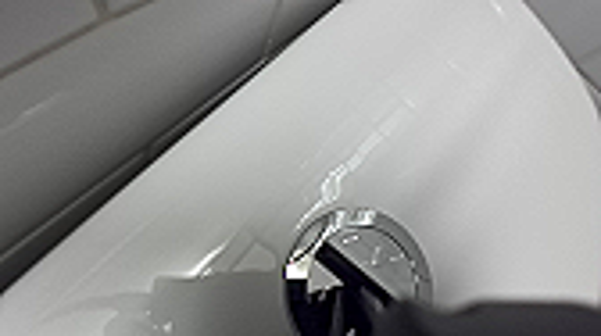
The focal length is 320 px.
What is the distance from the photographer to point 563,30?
0.26 meters

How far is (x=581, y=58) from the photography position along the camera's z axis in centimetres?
25.8

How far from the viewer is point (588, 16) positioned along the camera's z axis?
0.24m

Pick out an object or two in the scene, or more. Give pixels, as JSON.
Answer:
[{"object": "round flush button", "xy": [384, 259]}]
